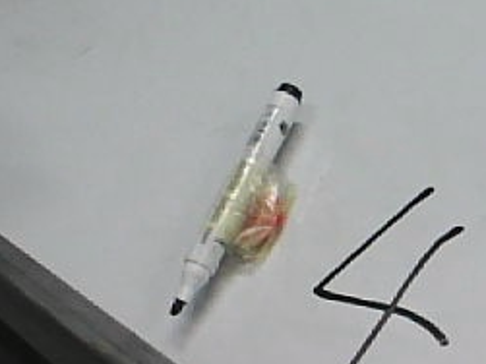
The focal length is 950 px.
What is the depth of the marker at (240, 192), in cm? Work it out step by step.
Physical size ≈ 12.6 cm
Edge pixels: (176, 315), (296, 87)
Size in pixels = √((296 - 176)² + (315 - 87)²) = 258 px
Distance = focal length · physical size / size in pixels = 950 · 12.6 / 258 = 46.4 cm
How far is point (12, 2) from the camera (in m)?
0.690
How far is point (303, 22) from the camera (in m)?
0.529
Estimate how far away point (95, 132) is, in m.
0.560
